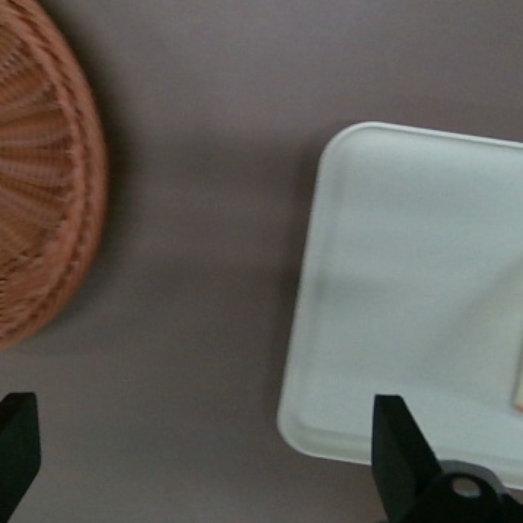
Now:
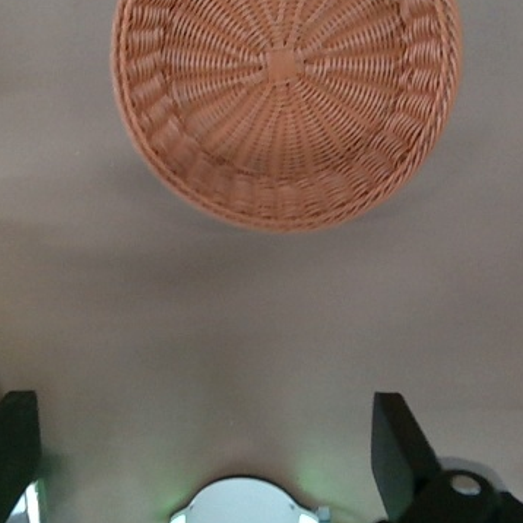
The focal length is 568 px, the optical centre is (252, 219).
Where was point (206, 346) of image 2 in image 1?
out of view
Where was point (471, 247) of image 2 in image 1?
[147, 414]
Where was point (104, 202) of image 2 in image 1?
out of view
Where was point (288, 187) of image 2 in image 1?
out of view
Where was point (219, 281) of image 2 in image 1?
out of view
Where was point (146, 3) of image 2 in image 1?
out of view
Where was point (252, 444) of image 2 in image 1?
out of view
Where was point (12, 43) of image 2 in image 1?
out of view
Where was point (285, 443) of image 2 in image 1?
out of view
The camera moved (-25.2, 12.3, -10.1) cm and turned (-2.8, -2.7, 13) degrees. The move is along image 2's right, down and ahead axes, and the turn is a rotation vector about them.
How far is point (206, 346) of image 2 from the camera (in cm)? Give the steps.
Same point in image 1: out of view, so can't triangulate
Depth by eye ≈ 63.5 cm
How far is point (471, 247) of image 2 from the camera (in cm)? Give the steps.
Same point in image 1: (147, 414)
Lens distortion: small
Without the rotation = (147, 414) rotated by (2.8, 2.7, -13) degrees = (218, 398)
Shift in x = 218 - 471 = -253 px
Pixels from centre = 218 - 252 = -34 px
Depth = (focal length * move right - pixels from centre * move ahead) / shift = (568 * (-25.2) - (-34) * (-10.1)) / (-253) = (-14313.6 - 343.4) / (-253) = -14657 / (-253) = 57.9 cm
